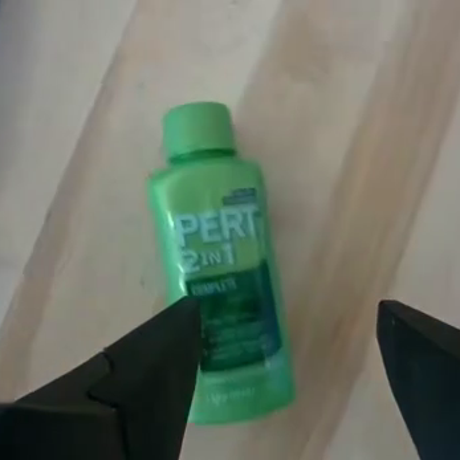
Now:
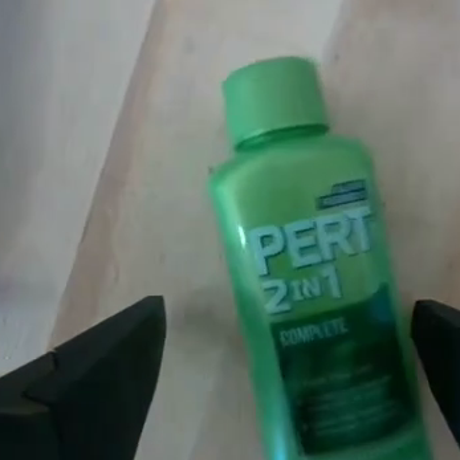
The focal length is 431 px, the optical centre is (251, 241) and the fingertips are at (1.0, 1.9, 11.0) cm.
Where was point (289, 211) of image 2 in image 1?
[203, 205]
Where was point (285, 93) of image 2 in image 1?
[206, 126]
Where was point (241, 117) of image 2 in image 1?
[175, 140]
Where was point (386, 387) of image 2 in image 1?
[261, 328]
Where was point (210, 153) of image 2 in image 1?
[149, 163]
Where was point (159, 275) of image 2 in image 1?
[105, 252]
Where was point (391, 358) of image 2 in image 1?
[267, 308]
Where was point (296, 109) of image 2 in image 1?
[213, 137]
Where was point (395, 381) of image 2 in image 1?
[268, 324]
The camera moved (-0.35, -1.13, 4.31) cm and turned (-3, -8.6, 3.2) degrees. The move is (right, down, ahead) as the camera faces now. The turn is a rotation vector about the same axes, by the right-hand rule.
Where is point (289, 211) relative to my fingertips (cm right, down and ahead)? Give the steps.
In image 1: (203, 205)
Lens distortion: small
Without the rotation = (203, 205) rotated by (3, 8.6, -3.2) degrees = (265, 183)
Shift in y = 183 - 211 = -28 px
Pixels from centre = 183 - 241 = -58 px
Depth = (focal length × move down - pixels from centre × move ahead) / shift = (431 × (-1.13) - (-58) × 4.31) / (-28) = (-487.03 - (-249.98)) / (-28) = -237.05 / (-28) = 8.5 cm
Right of the camera = (x - centre x) × depth / focal length = (289 - 251) × 8.5 / 431 = 0.7 cm
Down from the camera = (y - centre y) × depth / focal length = (211 - 241) × 8.5 / 431 = -0.6 cm
Offset = (right, down, depth) - fingertips = (0.7, -0.6, 8.5) - (1.0, 1.9, 11.0) = (-0.3, -2.5, -2.5) cm
Is that point where the fingertips would close? no
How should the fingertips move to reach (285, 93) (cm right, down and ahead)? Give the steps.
In image 1: (206, 126)
Lens distortion: small
Without the rotation = (206, 126) rotated by (3, 8.6, -3.2) degrees = (264, 103)
Shift in x = 264 - 285 = -21 px
Pixels from centre = 264 - 251 = 13 px
Depth = (focal length × move right - pixels from centre × move ahead) / shift = (431 × (-0.35) - 13 × 4.31) / (-21) = (-150.85 - 56.03) / (-21) = -206.88 / (-21) = 9.9 cm
Right of the camera = (x - centre x) × depth / focal length = (285 - 251) × 9.9 / 431 = 0.8 cm
Down from the camera = (y - centre y) × depth / focal length = (93 - 241) × 9.9 / 431 = -3.4 cm
Offset = (right, down, depth) - fingertips = (0.8, -3.4, 9.9) - (1.0, 1.9, 11.0) = (-0.2, -5.3, -1.1) cm
Is that point where the fingertips would close? no
